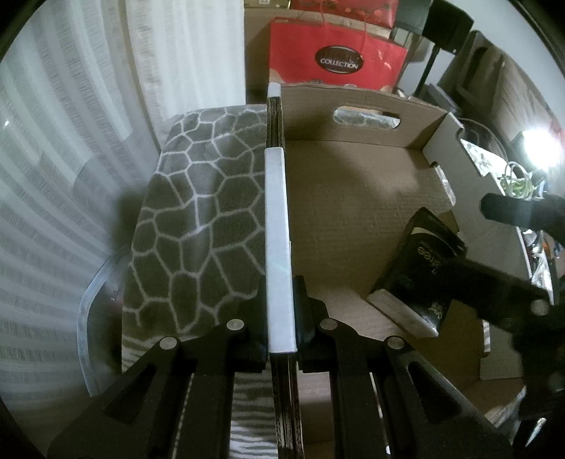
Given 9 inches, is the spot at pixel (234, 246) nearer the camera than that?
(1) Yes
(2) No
1
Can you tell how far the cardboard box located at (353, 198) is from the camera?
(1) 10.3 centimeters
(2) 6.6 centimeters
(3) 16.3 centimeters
3
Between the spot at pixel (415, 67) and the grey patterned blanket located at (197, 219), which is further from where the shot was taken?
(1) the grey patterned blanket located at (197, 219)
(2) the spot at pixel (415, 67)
2
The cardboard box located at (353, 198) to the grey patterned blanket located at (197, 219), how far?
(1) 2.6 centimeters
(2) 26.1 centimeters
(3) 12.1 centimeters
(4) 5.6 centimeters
3
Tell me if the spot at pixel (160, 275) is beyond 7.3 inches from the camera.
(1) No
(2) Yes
1
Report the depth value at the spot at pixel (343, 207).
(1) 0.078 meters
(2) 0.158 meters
2
